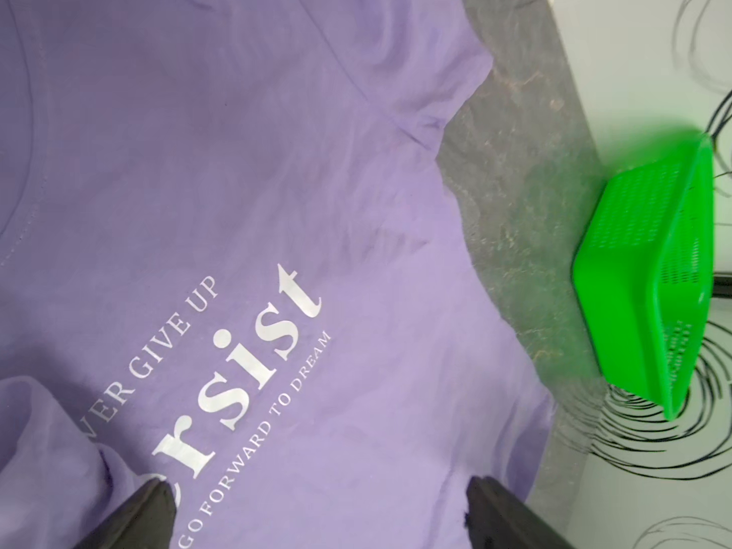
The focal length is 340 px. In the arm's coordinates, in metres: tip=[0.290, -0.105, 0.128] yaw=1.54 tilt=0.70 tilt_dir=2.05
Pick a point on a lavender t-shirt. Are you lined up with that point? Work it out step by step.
Lavender t-shirt: at (175, 273)
Spot straight below the gripper: (193, 371)
Offset right in the image ≈ -0.007 m
Offset up in the image ≈ 0.051 m
Image right, in the arm's axes = (cos(yaw), sin(yaw)) = (cos(1.54), sin(1.54)) = (0.031, 1.000)
Image up, in the arm's axes = (-sin(yaw), cos(yaw)) = (-1.000, 0.031)
Move = offset right × image right + offset up × image up = -0.007 × (0.031, 1.000) + 0.051 × (-1.000, 0.031) = (-0.051, -0.005) m
Target = tip + move = (0.290, -0.105) + (-0.051, -0.005) = (0.239, -0.110) m
Distance to move = √((-0.051)² + (-0.005)²) = 0.051 m
Lined up (within 0.02 m)? 0.051 ≥ 0.02, so no
